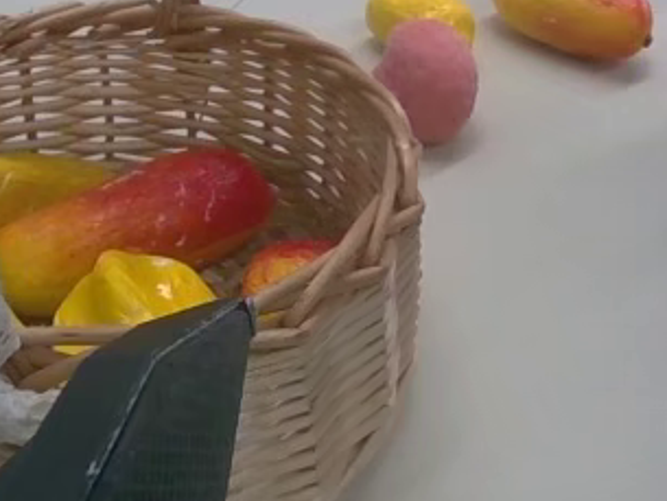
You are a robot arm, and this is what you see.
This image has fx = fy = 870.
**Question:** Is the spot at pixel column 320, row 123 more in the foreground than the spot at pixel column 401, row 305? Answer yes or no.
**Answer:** No.

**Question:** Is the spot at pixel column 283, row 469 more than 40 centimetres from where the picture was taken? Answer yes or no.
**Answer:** No.

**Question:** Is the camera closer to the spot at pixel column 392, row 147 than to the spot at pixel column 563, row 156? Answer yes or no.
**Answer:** Yes.

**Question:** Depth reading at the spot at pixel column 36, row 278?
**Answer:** Around 32.3 centimetres.

